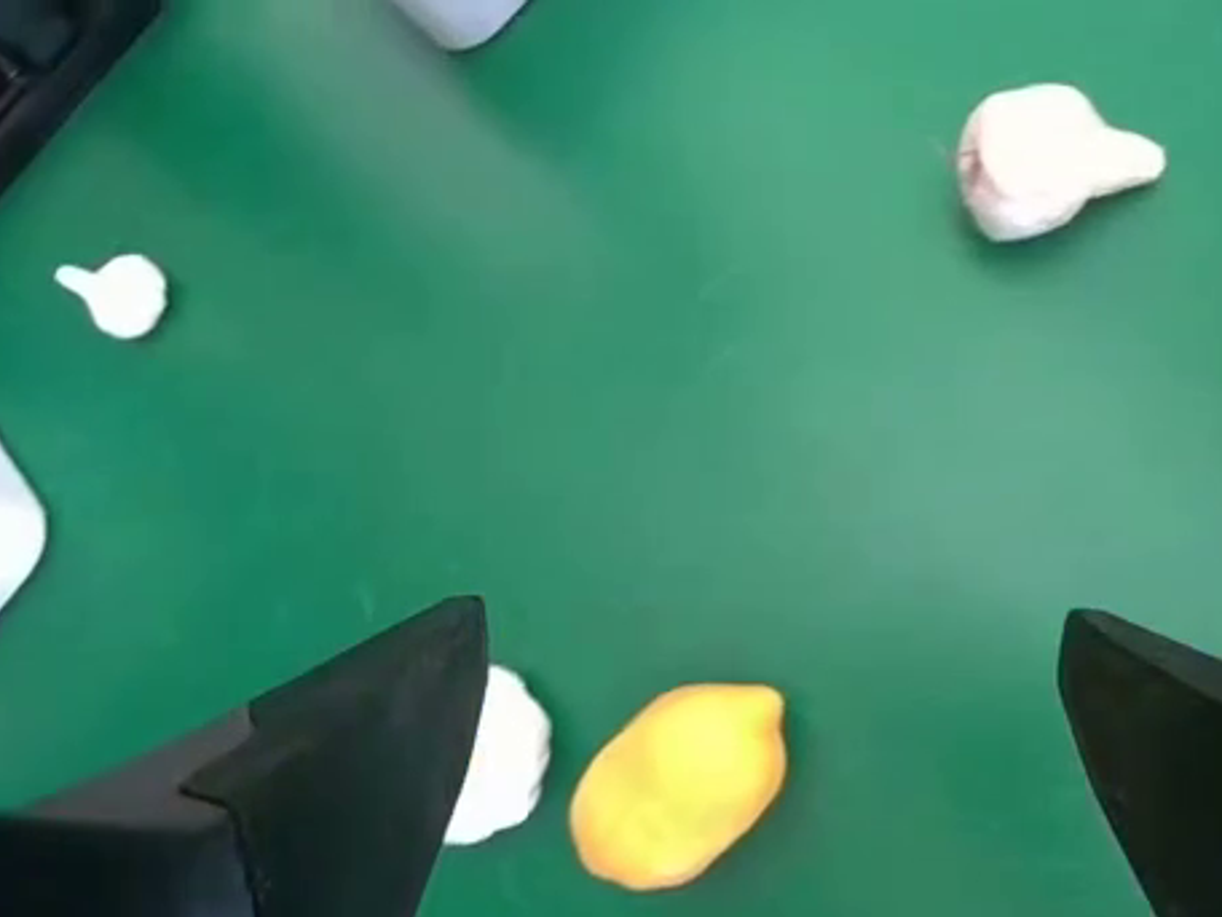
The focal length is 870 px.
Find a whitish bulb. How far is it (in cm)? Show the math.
Location: (1049, 159)
Opposite edges: (1022, 89), (1079, 208)
Size in the image = √((1079 − 1022)² + (208 − 89)²) = 132 px
Real size ≈ 4.0 cm
Distance from the camera = focal length × real size ÷ size in the image = 870 × 4.0 ÷ 132 = 26.4 cm
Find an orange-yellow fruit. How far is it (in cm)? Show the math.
Location: (679, 789)
Opposite edges: (593, 871), (775, 689)
Size in the image = √((775 − 593)² + (871 − 689)²) = 257 px
Real size ≈ 7.7 cm
Distance from the camera = focal length × real size ÷ size in the image = 870 × 7.7 ÷ 257 = 26.1 cm
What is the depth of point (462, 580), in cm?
33.7
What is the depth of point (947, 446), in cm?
29.1
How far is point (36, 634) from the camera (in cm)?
39.9
